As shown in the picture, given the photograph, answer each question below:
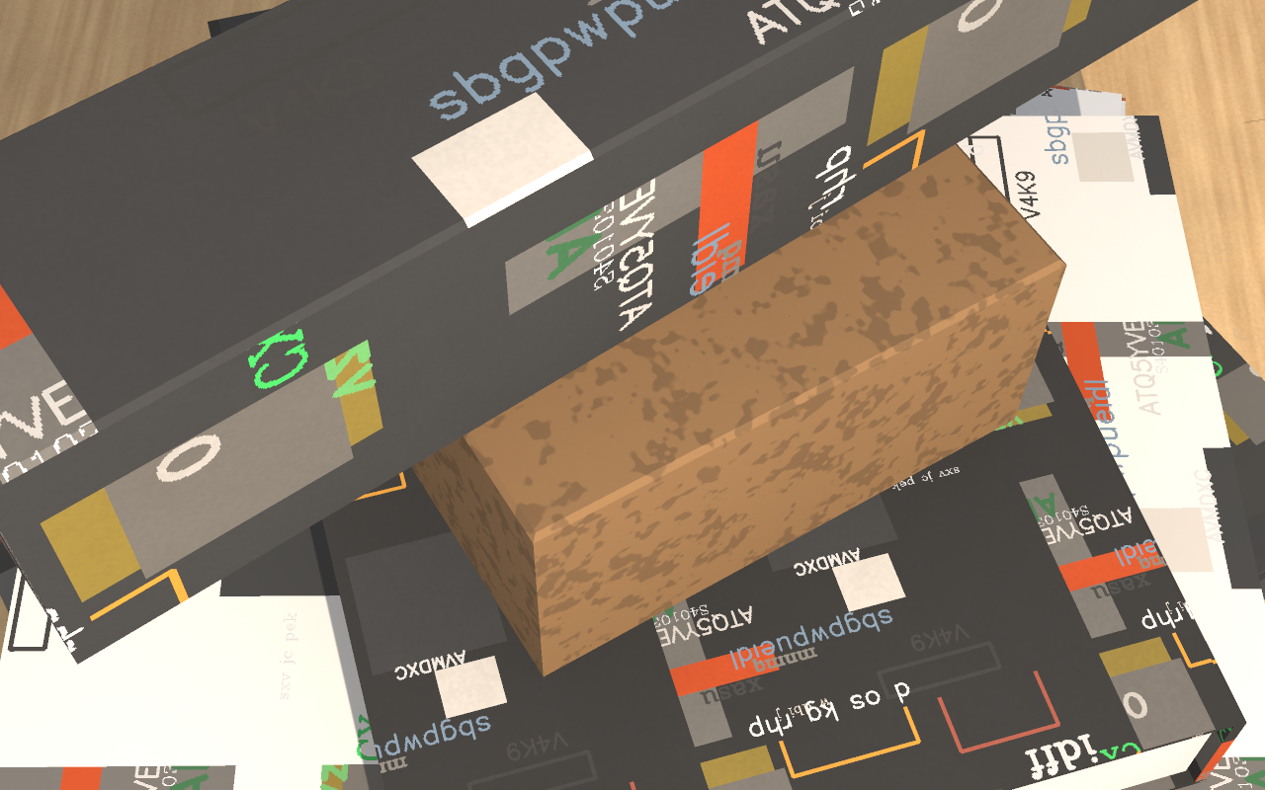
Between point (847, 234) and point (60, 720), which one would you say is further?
point (60, 720)

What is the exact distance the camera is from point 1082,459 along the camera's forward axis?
0.284m

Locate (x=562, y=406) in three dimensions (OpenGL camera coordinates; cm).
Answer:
(-0.9, -0.1, -24.0)

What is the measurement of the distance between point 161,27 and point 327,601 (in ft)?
0.635

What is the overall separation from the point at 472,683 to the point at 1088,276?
0.455 ft

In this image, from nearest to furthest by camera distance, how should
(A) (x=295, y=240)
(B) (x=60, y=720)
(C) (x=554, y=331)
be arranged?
1. (A) (x=295, y=240)
2. (C) (x=554, y=331)
3. (B) (x=60, y=720)

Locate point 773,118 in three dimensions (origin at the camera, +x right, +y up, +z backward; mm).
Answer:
(17, 34, -228)

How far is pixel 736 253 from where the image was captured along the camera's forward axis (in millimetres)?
247

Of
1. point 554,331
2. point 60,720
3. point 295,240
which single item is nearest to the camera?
point 295,240

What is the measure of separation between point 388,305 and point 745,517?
7.4 centimetres

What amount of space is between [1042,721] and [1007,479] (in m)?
0.039

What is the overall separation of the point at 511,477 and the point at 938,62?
7.7 centimetres

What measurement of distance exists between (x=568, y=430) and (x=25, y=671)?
107 millimetres

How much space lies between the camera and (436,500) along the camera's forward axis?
0.276m

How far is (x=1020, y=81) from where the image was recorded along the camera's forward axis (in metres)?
0.262

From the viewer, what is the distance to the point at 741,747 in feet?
0.849

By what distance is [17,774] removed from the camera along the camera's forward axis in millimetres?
280

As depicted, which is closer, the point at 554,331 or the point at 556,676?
the point at 554,331

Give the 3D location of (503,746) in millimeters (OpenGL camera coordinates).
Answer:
(-18, -49, -259)

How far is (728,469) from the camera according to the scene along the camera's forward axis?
24.5 centimetres

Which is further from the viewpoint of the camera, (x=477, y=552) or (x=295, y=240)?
(x=477, y=552)

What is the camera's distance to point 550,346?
0.234 metres

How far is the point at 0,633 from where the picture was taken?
0.352 m
